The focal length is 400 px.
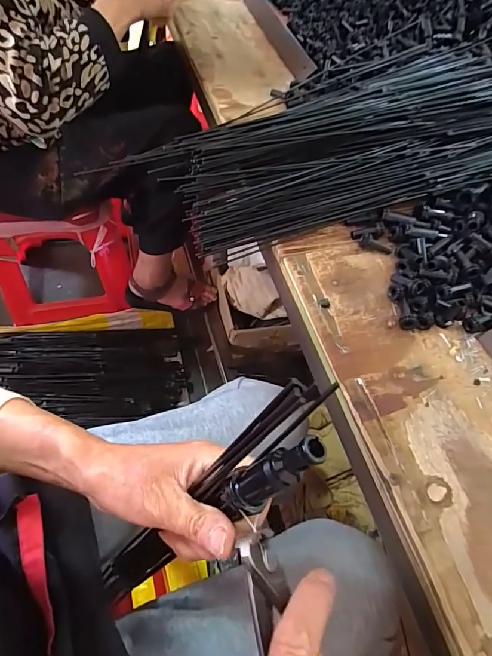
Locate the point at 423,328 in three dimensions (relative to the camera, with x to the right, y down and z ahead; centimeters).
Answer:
(18.7, -0.1, 45.6)

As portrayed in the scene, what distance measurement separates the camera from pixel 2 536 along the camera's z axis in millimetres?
364

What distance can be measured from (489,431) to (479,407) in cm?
2.3

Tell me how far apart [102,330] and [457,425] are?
38.33 inches

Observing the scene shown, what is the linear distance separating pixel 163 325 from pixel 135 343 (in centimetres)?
9.9

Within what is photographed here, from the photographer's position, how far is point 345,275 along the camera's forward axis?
48.1 centimetres

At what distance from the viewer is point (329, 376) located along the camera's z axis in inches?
16.65

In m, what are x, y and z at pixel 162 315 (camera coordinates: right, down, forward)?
(-0.262, -0.041, 1.192)

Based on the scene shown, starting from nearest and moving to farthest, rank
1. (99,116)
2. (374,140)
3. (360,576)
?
1. (360,576)
2. (374,140)
3. (99,116)

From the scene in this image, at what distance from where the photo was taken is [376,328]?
450mm

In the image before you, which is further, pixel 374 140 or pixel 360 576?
pixel 374 140

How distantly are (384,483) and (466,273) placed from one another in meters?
0.255

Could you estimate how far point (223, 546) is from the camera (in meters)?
0.210

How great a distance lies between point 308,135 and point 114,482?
48.7 cm

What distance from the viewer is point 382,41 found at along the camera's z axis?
700 mm

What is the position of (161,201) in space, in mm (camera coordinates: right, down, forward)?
(-178, -261, 796)

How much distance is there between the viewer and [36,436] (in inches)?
11.41

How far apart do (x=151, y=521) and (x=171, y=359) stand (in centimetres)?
91.2

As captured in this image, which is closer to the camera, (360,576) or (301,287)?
(360,576)

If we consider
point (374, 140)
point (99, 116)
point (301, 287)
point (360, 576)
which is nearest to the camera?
point (360, 576)

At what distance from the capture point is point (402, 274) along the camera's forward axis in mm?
478

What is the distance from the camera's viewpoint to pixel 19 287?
0.950 meters

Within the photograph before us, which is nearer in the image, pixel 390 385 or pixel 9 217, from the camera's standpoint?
pixel 390 385
